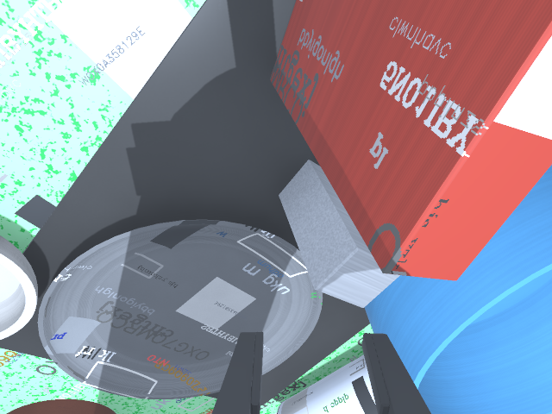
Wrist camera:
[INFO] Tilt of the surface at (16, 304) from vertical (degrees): 24 deg
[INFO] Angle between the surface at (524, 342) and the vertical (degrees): 4 deg
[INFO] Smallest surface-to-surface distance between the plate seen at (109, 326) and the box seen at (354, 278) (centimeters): 1.5 cm
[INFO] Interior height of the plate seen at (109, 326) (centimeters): 1.1 cm
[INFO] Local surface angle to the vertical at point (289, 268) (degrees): 69 deg
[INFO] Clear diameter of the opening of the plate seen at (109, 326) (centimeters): 16.3 cm
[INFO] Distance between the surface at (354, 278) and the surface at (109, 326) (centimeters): 16.5 cm
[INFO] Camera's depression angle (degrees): 51 deg
